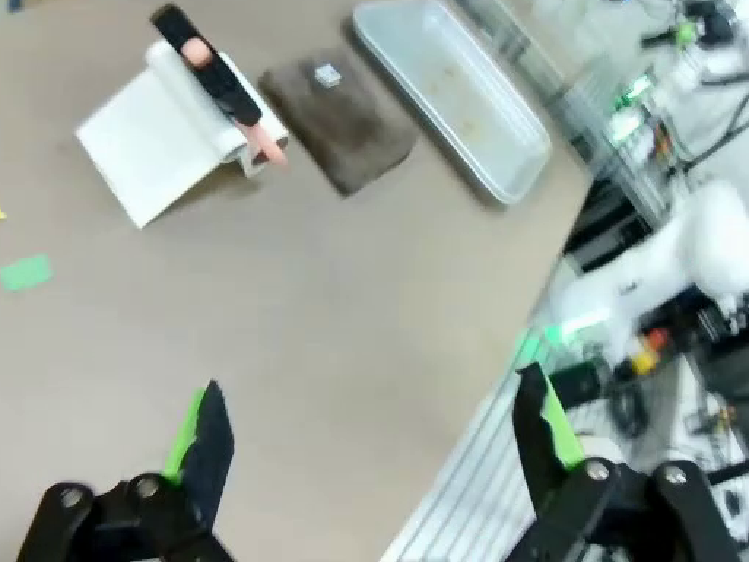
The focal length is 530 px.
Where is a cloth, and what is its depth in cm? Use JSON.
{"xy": [355, 137], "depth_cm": 59.7}
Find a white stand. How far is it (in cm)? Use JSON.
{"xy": [158, 137], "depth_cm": 40.2}
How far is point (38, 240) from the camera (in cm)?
35.0
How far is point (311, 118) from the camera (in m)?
0.568
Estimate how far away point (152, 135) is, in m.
0.403
